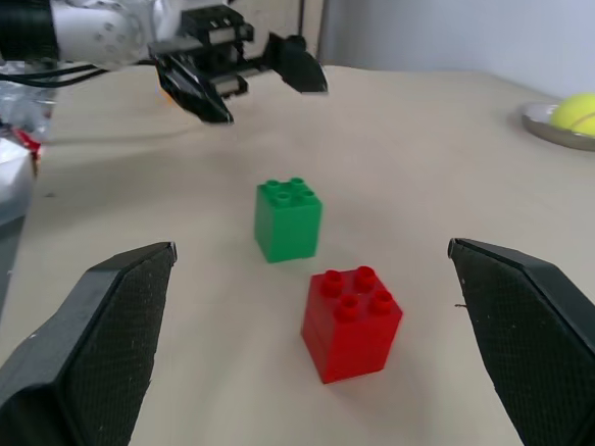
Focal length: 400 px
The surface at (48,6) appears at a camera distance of 27.6 cm.
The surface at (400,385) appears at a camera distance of 19.1 cm.
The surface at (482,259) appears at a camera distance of 9.0 cm.
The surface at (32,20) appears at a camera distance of 27.4 cm.
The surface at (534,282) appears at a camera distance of 7.2 cm.
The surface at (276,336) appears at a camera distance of 20.7 cm.
